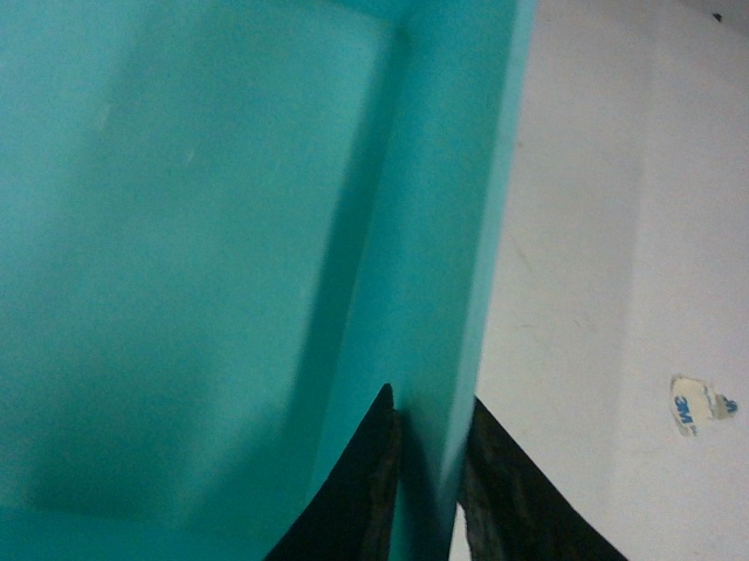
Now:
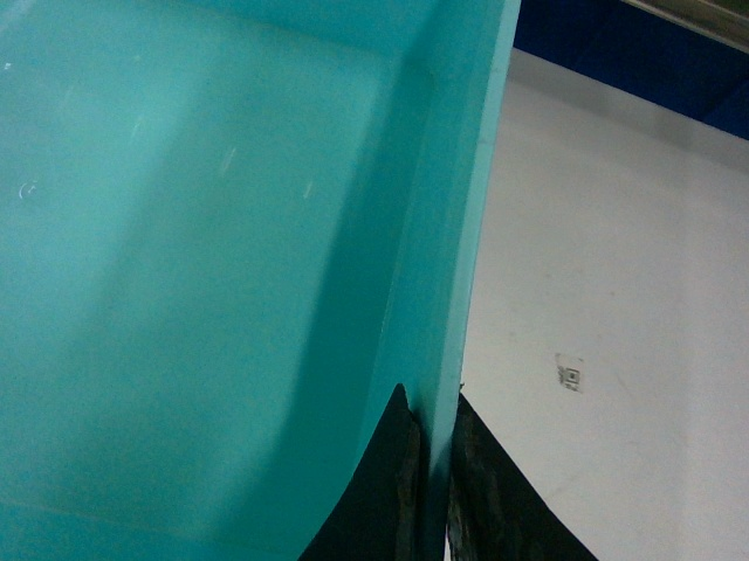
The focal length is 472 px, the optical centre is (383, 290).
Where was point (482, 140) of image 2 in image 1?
moved
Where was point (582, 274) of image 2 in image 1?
[627, 172]
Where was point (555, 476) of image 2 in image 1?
[596, 410]
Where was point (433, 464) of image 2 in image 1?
on the gripper
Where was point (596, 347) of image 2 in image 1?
[642, 260]
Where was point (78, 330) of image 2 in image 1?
out of view
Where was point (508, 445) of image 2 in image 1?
[544, 376]
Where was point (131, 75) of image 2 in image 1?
out of view
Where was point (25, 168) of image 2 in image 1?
out of view
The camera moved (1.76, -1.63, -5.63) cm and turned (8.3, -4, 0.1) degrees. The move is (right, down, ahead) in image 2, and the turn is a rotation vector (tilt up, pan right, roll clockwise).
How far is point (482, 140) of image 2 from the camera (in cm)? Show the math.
In image 1: it moved, so can't triangulate
Depth by eye ≈ 9.4 cm
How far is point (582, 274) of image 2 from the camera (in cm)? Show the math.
In image 1: (627, 172)
Lens distortion: small
Corrected for the turn = (627, 172) rotated by (-8.3, 4, -0.1) degrees = (663, 239)
Shift in x = 663 − 582 = 81 px
Pixels from centre = 663 − 383 = 280 px
Depth = (focal length × move right − pixels from centre × move ahead) ÷ shift = (472 × 1.76 − 280 × (-5.63)) ÷ 81 = (830.72 − (-1576.4)) ÷ 81 = 2407.12 ÷ 81 = 29.7 cm
